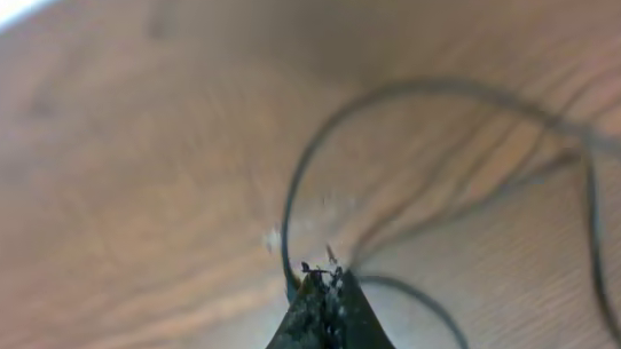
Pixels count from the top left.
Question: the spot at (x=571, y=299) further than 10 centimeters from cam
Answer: Yes.

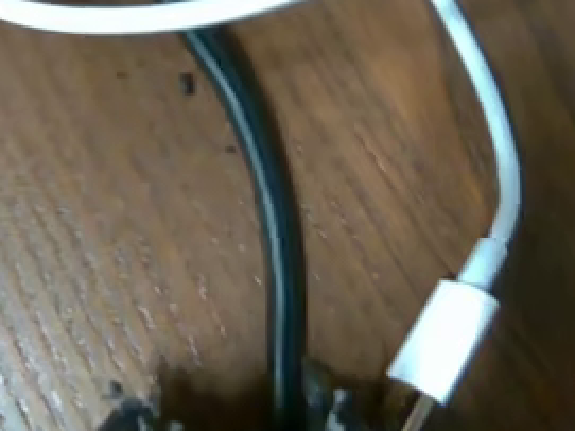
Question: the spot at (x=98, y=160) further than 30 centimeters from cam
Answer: No.

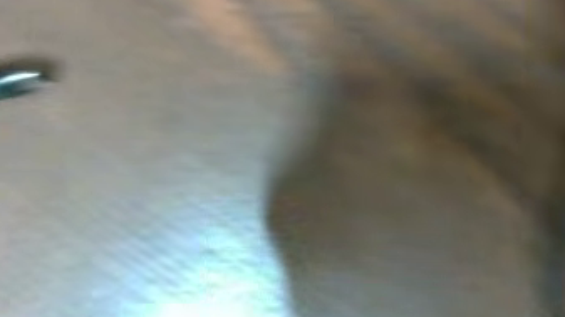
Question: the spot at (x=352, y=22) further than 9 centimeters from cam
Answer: Yes.

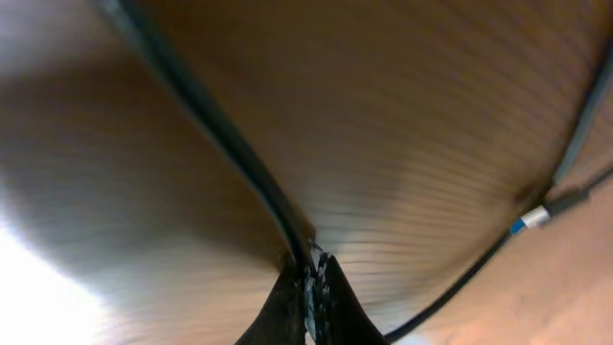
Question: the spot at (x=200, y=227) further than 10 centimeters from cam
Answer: No.

